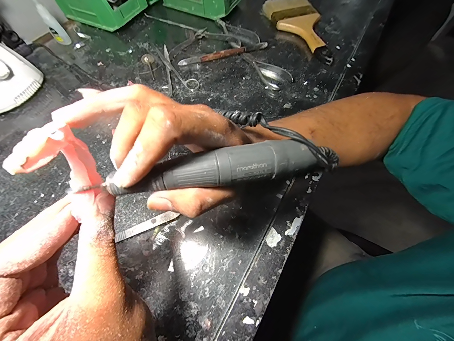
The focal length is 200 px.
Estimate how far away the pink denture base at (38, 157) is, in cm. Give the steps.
Opposite edges: (23, 137), (114, 201)
Real span: about 6.5 cm
Span in pixels = sqrt((114 - 23)^2 + (201 - 137)^2) = 111 px
Depth = focal length * real span / span in pixels = 200 * 6.5 / 111 = 11.7 cm
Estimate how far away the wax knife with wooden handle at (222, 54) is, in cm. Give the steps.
Opposite edges: (177, 64), (267, 44)
Real span: about 17.8 cm
Span in pixels = sqrt((267 - 177)^2 + (64 - 44)^2) = 92 px
Depth = focal length * real span / span in pixels = 200 * 17.8 / 92 = 38.7 cm
